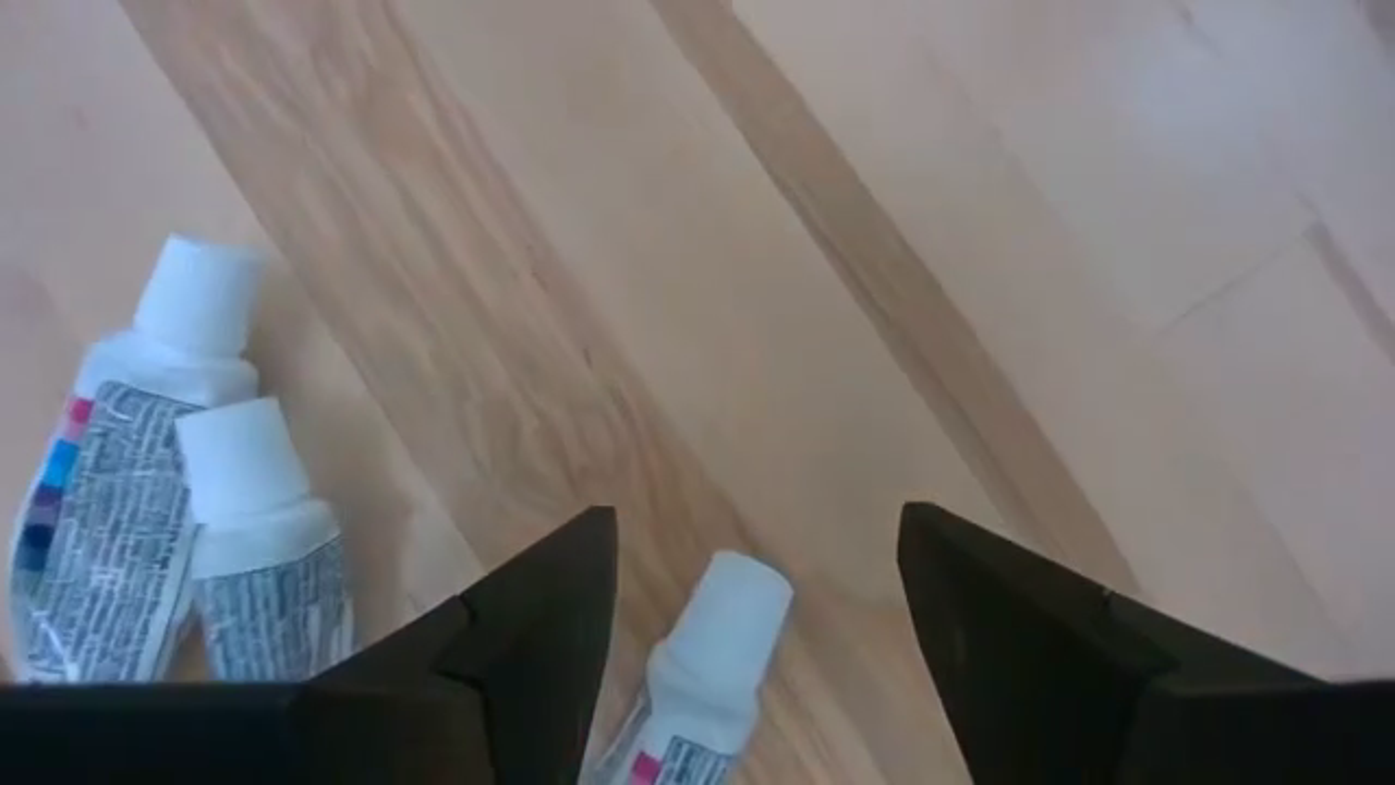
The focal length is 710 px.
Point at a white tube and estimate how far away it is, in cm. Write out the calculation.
Position in the image: (685, 733)
Edges: (651, 660), (757, 715)
Span in the image = √((757 − 651)² + (715 − 660)²) = 119 px
True span ≈ 2.1 cm
Depth = focal length × true span / span in the image = 710 × 2.1 / 119 = 12.5 cm
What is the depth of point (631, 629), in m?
0.14
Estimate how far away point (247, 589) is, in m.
0.11
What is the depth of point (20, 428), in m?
0.14
